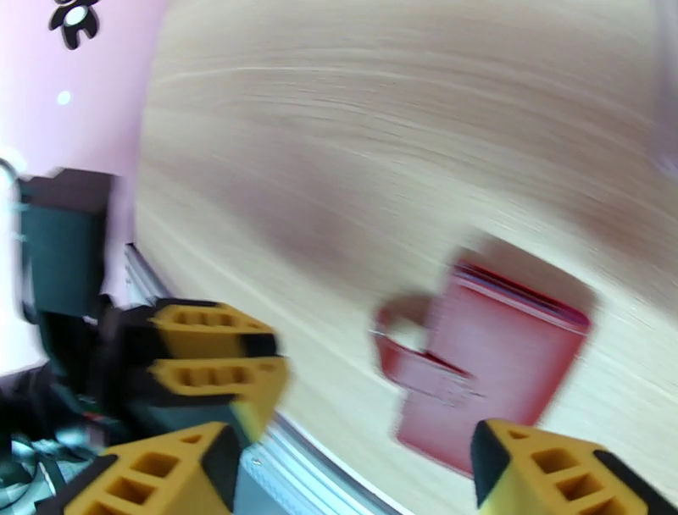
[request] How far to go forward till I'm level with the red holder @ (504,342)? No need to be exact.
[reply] 0.05 m.
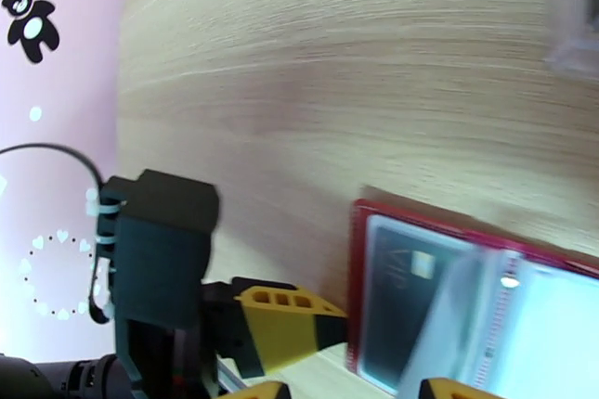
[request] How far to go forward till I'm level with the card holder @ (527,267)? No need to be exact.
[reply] 0.05 m.
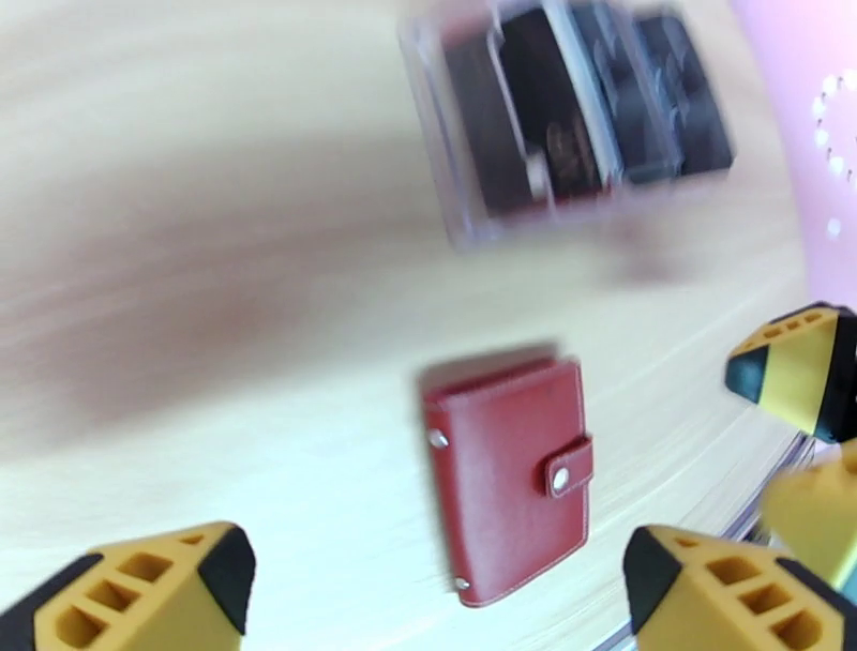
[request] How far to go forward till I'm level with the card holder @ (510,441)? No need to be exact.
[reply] 0.08 m.
